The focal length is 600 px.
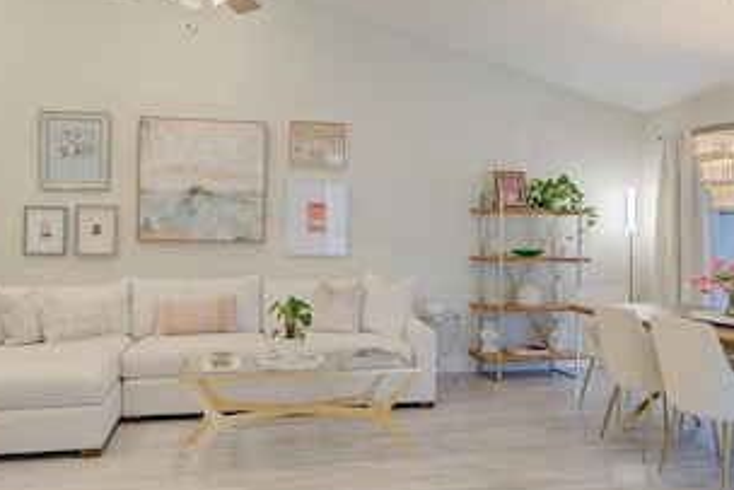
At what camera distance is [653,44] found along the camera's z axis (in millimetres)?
4398

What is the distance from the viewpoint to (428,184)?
17.7ft

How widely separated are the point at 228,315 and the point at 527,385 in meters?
2.51

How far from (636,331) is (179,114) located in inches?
147

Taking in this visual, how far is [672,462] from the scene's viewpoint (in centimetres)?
338

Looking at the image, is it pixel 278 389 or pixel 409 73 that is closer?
pixel 278 389

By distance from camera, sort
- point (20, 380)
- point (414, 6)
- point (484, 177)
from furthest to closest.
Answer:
point (484, 177), point (414, 6), point (20, 380)

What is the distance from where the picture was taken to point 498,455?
344 centimetres

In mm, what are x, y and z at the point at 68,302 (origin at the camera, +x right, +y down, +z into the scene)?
(-2154, 413, 4290)

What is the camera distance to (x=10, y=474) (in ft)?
10.1

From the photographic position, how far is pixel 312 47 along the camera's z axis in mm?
5108

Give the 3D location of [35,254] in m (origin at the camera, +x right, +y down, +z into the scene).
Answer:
(-2.62, 0.07, 4.68)

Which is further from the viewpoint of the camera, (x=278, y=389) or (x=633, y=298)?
(x=633, y=298)

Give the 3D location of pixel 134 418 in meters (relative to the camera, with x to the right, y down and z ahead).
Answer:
(-1.54, 1.14, 3.94)

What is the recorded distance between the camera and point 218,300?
4.60 metres

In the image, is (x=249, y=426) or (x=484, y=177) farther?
(x=484, y=177)

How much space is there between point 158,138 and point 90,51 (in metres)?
0.86

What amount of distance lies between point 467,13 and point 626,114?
87.4 inches

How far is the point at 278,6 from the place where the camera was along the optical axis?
16.5 feet

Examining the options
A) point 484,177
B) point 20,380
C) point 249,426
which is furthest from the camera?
point 484,177

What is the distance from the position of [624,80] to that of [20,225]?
16.8 feet

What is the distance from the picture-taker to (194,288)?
186 inches

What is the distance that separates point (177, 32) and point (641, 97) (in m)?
4.12
